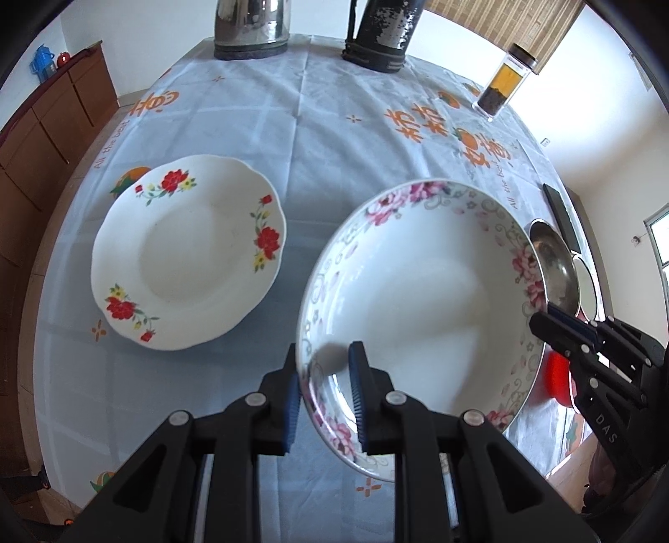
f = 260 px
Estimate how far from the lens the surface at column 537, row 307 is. About 13.7 centimetres.
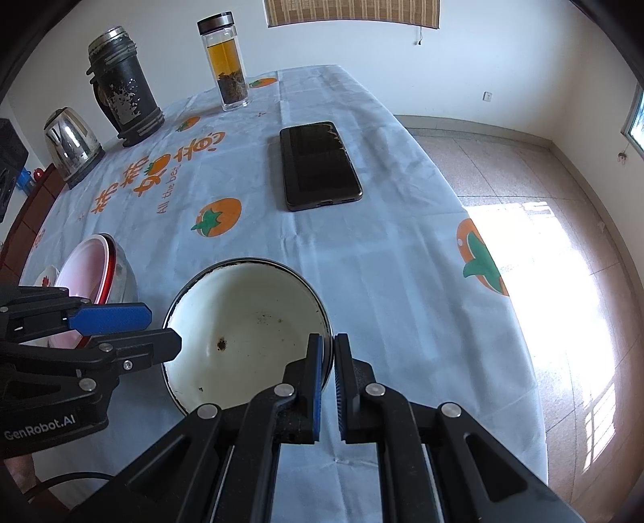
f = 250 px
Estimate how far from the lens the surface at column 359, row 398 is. About 7.7 centimetres.
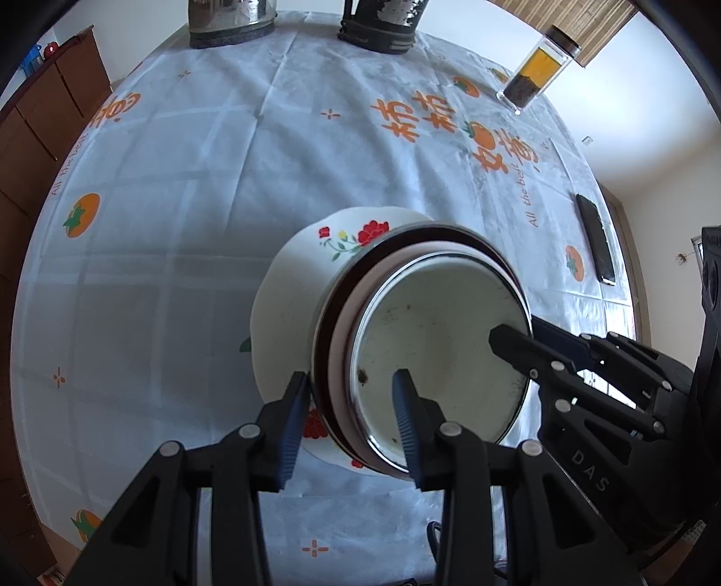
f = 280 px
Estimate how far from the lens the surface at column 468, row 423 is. About 13.9 centimetres.
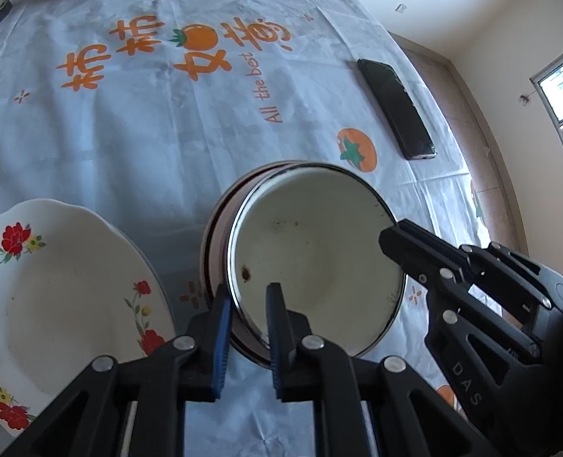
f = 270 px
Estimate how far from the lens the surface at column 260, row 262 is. About 16.6 centimetres.
